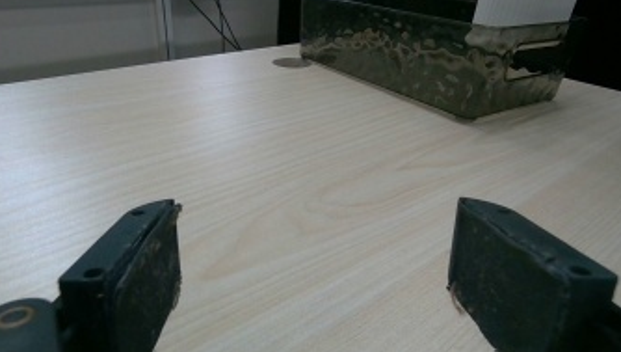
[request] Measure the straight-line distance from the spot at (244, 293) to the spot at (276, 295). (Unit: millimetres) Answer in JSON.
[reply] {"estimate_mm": 14}
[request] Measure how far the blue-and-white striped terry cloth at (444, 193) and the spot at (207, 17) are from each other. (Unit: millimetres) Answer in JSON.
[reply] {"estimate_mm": null}
